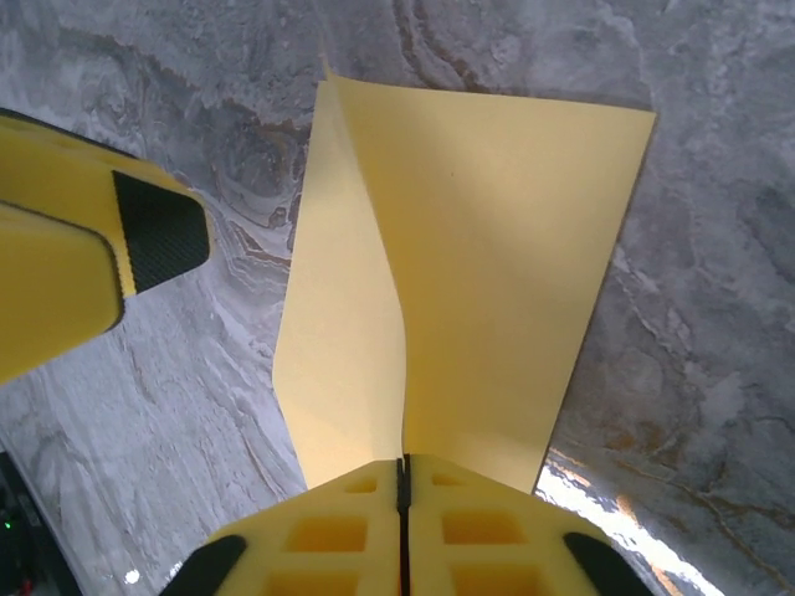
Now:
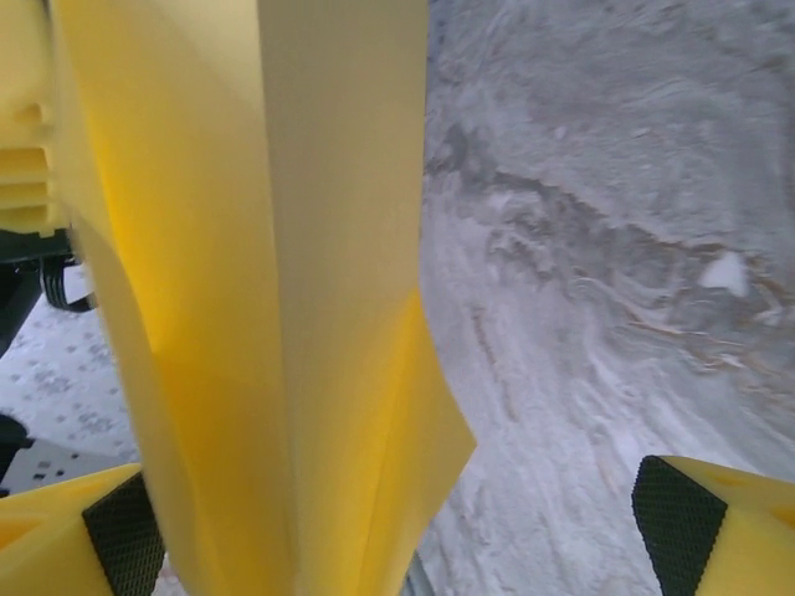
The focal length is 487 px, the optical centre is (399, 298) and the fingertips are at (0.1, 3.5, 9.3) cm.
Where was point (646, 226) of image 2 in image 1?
[246, 100]
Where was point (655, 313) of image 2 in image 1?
[274, 234]
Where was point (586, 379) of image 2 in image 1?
[217, 337]
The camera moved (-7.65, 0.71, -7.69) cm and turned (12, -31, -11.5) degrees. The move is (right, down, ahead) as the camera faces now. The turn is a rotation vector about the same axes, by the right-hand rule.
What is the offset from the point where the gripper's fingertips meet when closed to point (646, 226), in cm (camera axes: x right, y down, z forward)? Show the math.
In image 1: (246, 100)
Lens distortion: small
With the camera's turn undone = (246, 100) rotated by (-12, 31, 11.5) degrees = (547, 214)
Shift in x = 547 - 646 = -99 px
Pixels from centre = 547 - 399 = 148 px
Depth = (focal length * move right - pixels from centre * move ahead) / shift = (487 * (-7.65) - 148 * (-7.69)) / (-99) = (-3725.55 - (-1138.12)) / (-99) = -2587.43 / (-99) = 26.1 cm
Right of the camera = (x - centre x) * depth / focal length = (646 - 399) * 26.1 / 487 = 13.2 cm
Down from the camera = (y - centre y) * depth / focal length = (226 - 298) * 26.1 / 487 = -3.9 cm
From the fingertips = (right, down, depth) - fingertips = (13.2, -3.9, 26.1) - (0.1, 3.5, 9.3) = (13.1, -7.4, 16.8) cm
Between the fingers? no
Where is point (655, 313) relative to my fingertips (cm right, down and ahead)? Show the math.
In image 1: (274, 234)
Lens distortion: small
With the camera's turn undone = (274, 234) rotated by (-12, 31, 11.5) degrees = (548, 342)
Shift in x = 548 - 655 = -107 px
Pixels from centre = 548 - 399 = 149 px
Depth = (focal length * move right - pixels from centre * move ahead) / shift = (487 * (-7.65) - 149 * (-7.69)) / (-107) = (-3725.55 - (-1145.81)) / (-107) = -2579.74 / (-107) = 24.1 cm
Right of the camera = (x - centre x) * depth / focal length = (655 - 399) * 24.1 / 487 = 12.7 cm
Down from the camera = (y - centre y) * depth / focal length = (313 - 298) * 24.1 / 487 = 0.7 cm
From the fingertips = (right, down, depth) - fingertips = (12.7, 0.7, 24.1) - (0.1, 3.5, 9.3) = (12.6, -2.8, 14.8) cm
Between the fingers? no
